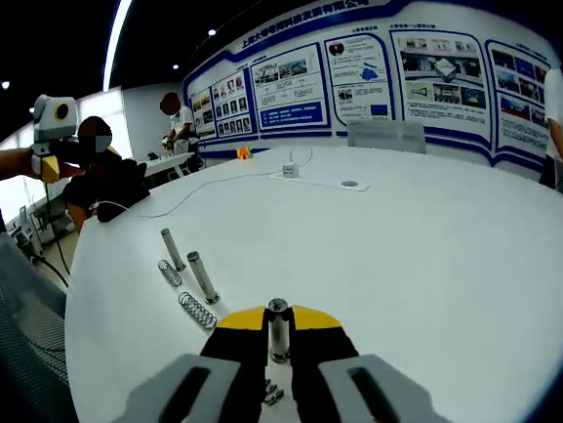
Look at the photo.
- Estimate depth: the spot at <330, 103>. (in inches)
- Depth: 79.9in.
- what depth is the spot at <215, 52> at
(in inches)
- About 108.8in from the camera.
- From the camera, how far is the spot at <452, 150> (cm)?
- Depth: 137.3cm.
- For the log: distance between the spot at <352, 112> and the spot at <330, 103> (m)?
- ~0.290m
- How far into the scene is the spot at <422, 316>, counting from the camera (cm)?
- 13.1cm.
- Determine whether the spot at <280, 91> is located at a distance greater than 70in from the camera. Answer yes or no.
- yes
